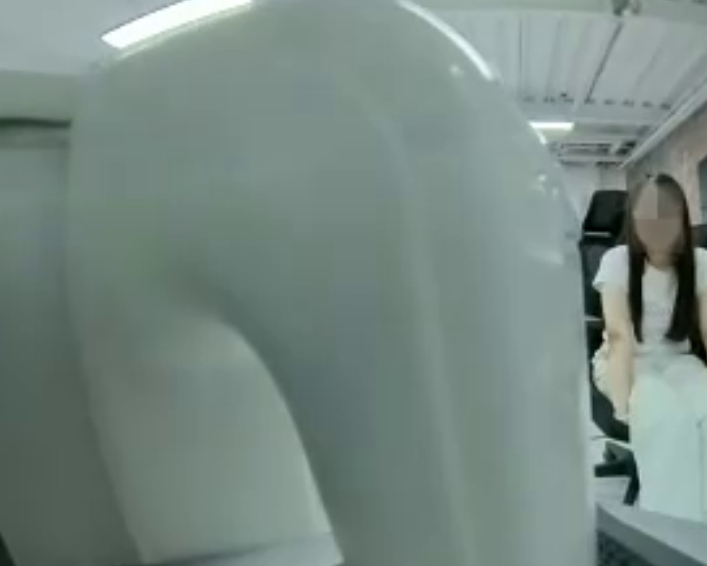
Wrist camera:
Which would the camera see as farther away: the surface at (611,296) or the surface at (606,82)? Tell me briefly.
It's the surface at (606,82).
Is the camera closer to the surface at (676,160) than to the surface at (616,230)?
No.
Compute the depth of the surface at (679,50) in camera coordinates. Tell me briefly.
That's 2.27 m.
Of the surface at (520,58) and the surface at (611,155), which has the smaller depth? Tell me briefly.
Closer: the surface at (520,58)
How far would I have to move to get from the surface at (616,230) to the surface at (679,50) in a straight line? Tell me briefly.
approx 2.60 m
